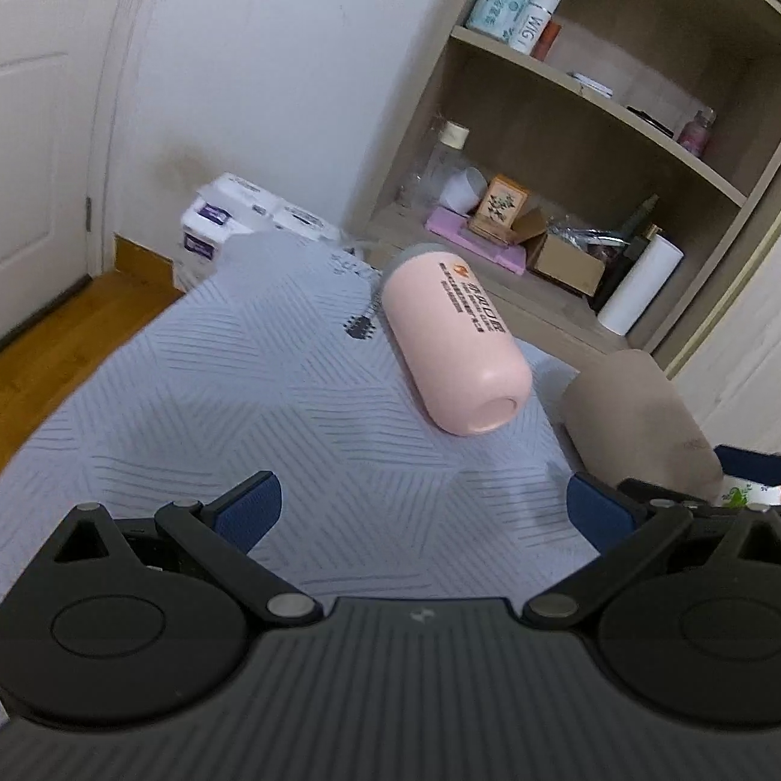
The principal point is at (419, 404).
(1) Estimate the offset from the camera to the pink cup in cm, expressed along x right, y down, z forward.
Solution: (1.8, -1.5, 22.6)
